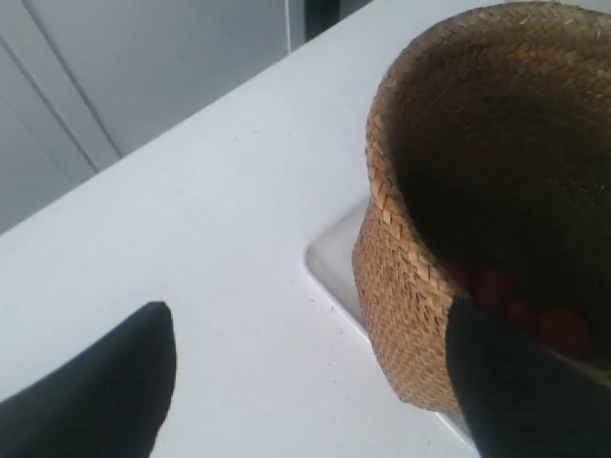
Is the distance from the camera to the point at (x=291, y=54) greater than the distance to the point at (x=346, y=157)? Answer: Yes.
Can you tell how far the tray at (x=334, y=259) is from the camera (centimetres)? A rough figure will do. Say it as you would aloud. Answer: Fifty centimetres.
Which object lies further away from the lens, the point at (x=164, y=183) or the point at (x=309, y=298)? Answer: The point at (x=164, y=183).
